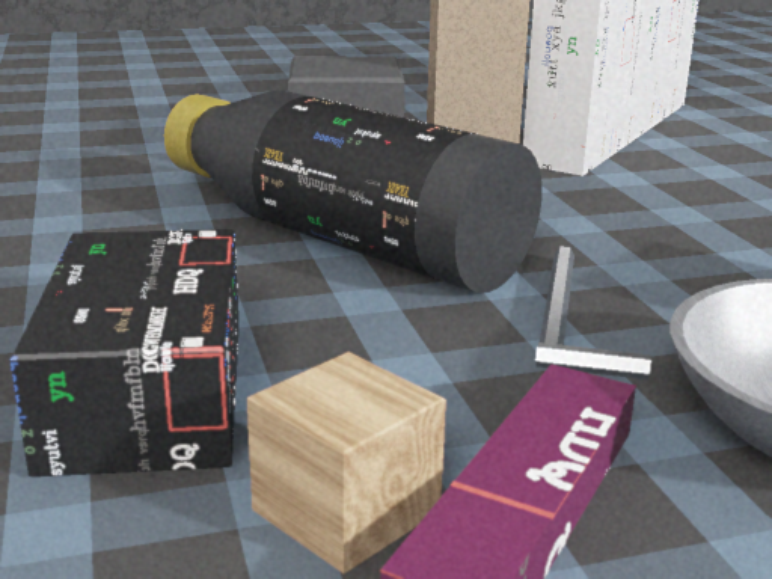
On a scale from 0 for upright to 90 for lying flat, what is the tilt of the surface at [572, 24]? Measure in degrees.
0 deg

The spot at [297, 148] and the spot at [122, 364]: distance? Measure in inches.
5.3 inches

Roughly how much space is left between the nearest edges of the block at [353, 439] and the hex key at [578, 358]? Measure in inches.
2.6 inches

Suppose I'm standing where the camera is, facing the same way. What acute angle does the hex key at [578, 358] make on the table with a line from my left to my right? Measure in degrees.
78 deg

